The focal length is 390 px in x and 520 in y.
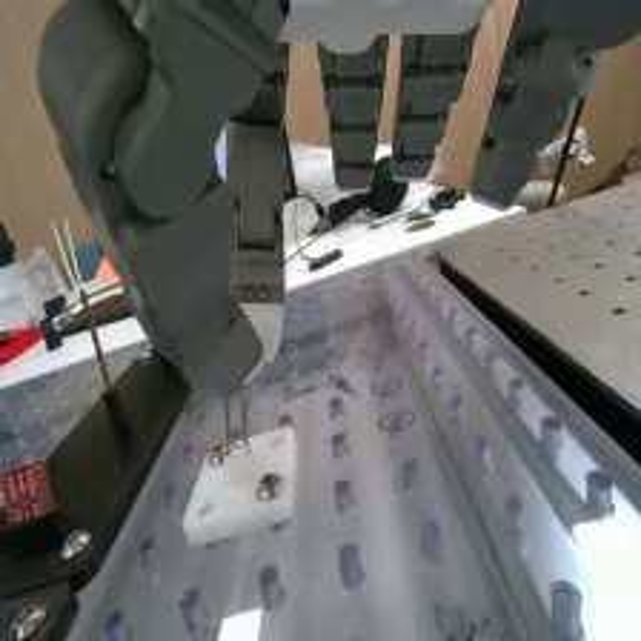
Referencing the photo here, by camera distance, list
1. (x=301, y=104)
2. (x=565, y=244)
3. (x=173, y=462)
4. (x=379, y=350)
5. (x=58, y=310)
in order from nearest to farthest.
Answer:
(x=173, y=462) < (x=379, y=350) < (x=565, y=244) < (x=58, y=310) < (x=301, y=104)

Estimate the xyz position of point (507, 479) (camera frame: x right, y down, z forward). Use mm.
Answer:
(59, 39, 125)

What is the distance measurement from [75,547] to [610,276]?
27.8 cm

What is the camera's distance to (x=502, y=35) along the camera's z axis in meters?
2.330

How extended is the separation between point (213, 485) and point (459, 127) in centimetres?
257.8

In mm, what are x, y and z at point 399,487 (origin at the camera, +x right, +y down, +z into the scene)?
(26, 44, 135)

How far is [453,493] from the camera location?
12.7 cm

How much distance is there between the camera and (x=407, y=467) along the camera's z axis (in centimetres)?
14.2

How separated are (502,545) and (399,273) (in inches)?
9.12

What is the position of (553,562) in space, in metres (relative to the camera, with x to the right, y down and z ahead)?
(0.059, 0.047, 0.100)

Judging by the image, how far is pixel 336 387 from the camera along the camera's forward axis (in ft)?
0.665

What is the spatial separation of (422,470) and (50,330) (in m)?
0.890

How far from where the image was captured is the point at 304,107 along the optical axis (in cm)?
257.9

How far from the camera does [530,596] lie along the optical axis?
9.5 cm

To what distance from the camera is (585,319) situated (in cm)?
19.1

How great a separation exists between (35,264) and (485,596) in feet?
4.137

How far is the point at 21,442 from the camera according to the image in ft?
0.867

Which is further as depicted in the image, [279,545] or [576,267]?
[576,267]

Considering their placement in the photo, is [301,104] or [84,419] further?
[301,104]

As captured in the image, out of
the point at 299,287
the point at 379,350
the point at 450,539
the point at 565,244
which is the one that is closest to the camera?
the point at 450,539

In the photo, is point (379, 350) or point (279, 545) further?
point (379, 350)

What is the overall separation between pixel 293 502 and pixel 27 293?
119.9cm

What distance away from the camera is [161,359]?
0.954 feet
